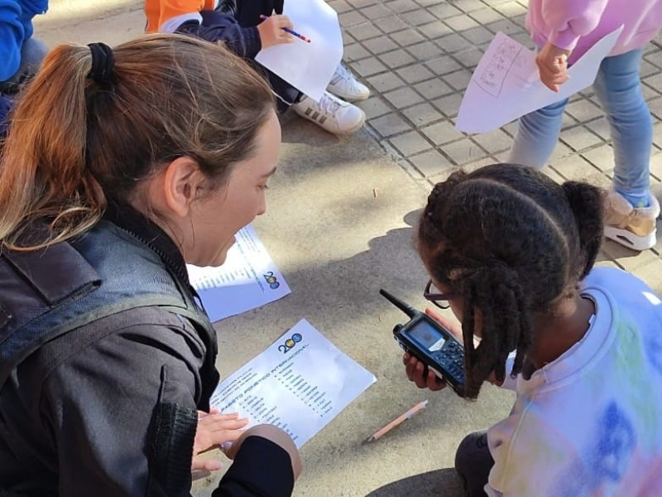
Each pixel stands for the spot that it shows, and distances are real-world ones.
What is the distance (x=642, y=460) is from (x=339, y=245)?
134cm

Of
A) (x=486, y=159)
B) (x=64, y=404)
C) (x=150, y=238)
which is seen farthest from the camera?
(x=486, y=159)

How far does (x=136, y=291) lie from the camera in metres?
1.04

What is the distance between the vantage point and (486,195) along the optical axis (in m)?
1.12

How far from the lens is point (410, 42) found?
3264mm

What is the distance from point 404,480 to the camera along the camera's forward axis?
1721 millimetres

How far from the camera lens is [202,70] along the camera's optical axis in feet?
3.86

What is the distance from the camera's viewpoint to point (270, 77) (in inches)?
105

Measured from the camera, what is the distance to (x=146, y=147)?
113cm

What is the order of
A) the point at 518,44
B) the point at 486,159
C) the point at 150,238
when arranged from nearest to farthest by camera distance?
the point at 150,238 → the point at 518,44 → the point at 486,159

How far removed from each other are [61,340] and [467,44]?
2.67m

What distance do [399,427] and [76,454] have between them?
100 cm

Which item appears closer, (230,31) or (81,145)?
(81,145)

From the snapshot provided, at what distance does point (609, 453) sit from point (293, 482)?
532mm

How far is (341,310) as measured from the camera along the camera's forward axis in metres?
2.13

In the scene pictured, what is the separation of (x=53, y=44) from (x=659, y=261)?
270cm

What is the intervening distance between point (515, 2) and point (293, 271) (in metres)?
2.09

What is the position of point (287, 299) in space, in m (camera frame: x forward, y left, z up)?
(2.16, 0.13, -0.15)

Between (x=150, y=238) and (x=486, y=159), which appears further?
(x=486, y=159)

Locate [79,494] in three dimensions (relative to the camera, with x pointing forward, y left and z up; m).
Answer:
(1.02, 0.35, -0.34)

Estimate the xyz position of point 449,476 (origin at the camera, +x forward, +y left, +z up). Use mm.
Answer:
(1734, -281, -540)

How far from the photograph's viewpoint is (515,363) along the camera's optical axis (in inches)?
47.0

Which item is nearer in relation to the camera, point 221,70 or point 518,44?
point 221,70
